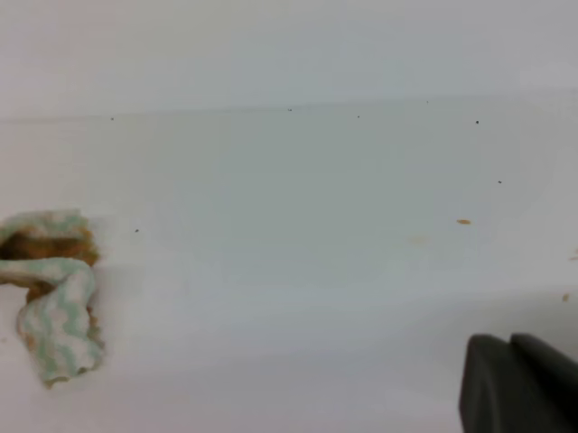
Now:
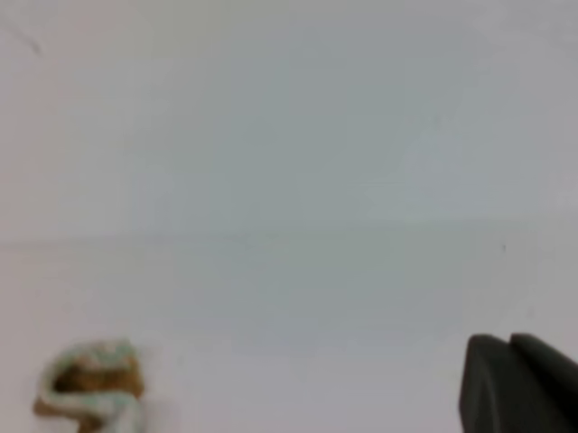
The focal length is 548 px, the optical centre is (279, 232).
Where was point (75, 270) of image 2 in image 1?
[17, 138]
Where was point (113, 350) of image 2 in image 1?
[61, 219]
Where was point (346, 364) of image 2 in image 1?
[307, 236]
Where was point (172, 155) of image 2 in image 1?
[119, 11]
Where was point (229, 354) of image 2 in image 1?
[187, 226]
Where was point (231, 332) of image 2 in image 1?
[189, 204]
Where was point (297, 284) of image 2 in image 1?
[259, 158]
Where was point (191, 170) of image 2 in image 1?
[142, 30]
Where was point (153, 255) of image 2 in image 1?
[103, 125]
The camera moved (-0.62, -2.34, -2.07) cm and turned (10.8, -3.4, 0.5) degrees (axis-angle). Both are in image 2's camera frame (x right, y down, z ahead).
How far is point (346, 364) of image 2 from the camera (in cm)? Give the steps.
Same point in image 1: (307, 236)
Lens distortion: small
Without the rotation = (307, 236) rotated by (-10.8, 3.4, -0.5) degrees = (341, 341)
Parallax in y = 341 − 364 = -23 px
Pixels from centre = 341 − 232 = 109 px
Depth = (focal length × move down − pixels from centre × move ahead) / parallax = (548 × (-2.34) − 109 × (-2.07)) / (-23) = (-1282.32 − (-225.63)) / (-23) = -1056.69 / (-23) = 45.9 cm
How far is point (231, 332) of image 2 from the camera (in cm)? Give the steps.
Same point in image 1: (189, 204)
Lens distortion: small
Without the rotation = (189, 204) rotated by (-10.8, 3.4, -0.5) degrees = (222, 308)
Parallax in y = 308 − 332 = -24 px
Pixels from centre = 308 − 232 = 76 px
Depth = (focal length × move down − pixels from centre × move ahead) / parallax = (548 × (-2.34) − 76 × (-2.07)) / (-24) = (-1282.32 − (-157.32)) / (-24) = -1125 / (-24) = 46.9 cm
